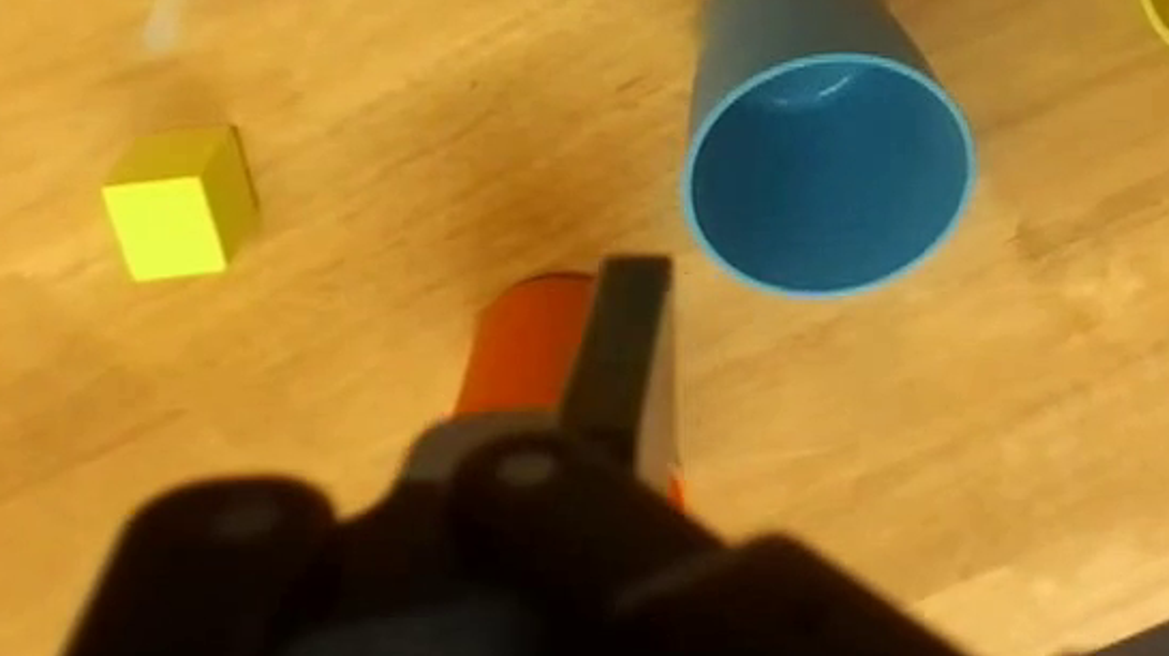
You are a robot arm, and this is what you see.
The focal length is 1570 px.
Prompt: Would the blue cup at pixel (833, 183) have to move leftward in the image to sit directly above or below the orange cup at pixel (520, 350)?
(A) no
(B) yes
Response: B

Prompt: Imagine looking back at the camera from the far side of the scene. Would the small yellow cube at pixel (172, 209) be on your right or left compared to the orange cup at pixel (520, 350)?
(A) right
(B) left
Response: A

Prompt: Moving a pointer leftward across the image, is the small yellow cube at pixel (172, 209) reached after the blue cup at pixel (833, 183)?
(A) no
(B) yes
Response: B

